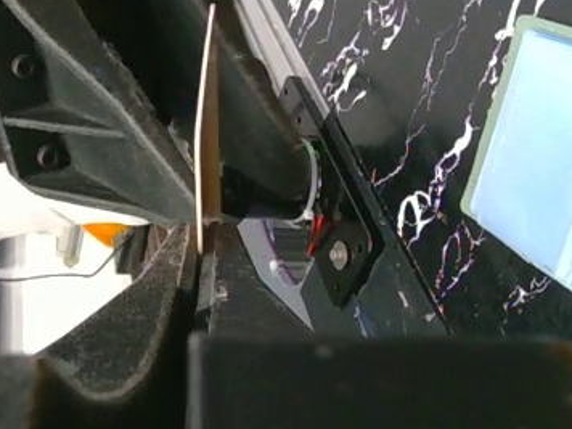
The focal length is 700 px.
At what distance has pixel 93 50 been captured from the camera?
173 millimetres

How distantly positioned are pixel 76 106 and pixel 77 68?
0.02m

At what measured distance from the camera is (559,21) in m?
0.32

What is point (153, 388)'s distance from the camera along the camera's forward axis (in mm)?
70

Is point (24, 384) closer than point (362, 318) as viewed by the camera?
Yes

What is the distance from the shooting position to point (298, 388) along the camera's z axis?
0.03 m

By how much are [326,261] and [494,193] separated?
18.9cm

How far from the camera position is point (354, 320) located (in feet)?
1.58

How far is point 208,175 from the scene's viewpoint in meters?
0.15

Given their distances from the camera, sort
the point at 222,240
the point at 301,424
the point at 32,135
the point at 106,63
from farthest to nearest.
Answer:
the point at 32,135 → the point at 106,63 → the point at 222,240 → the point at 301,424

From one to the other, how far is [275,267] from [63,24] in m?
0.43

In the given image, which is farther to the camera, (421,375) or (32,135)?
(32,135)

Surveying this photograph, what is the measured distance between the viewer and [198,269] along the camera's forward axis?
12.4 centimetres

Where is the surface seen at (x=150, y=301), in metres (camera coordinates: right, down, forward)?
(-0.019, 0.012, 0.097)

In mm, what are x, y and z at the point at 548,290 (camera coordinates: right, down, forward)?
(117, 33, 324)

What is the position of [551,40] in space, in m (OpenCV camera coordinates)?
(0.117, -0.077, 0.310)

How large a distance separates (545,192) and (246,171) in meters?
0.18

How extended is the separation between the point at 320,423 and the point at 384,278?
0.43 metres

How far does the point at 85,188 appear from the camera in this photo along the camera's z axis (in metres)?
0.20

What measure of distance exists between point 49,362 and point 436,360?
22 mm

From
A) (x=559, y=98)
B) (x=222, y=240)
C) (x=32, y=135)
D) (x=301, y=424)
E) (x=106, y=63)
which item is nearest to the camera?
(x=301, y=424)

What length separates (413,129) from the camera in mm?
424

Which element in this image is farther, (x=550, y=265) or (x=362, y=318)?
(x=362, y=318)
